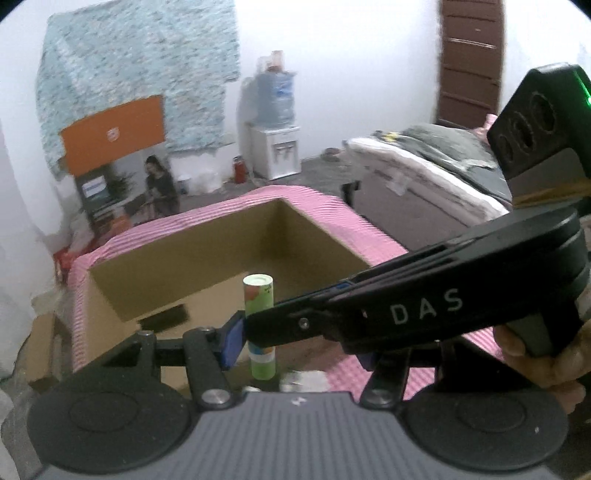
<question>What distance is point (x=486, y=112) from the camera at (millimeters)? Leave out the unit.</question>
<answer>2120</answer>
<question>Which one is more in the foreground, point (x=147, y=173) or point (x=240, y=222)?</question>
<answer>point (x=240, y=222)</answer>
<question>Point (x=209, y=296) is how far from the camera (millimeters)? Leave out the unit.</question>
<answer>409</answer>
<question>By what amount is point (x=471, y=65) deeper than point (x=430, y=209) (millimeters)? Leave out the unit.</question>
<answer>1289</answer>
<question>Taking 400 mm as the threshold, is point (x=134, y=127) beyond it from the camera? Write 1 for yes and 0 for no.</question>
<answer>1</answer>
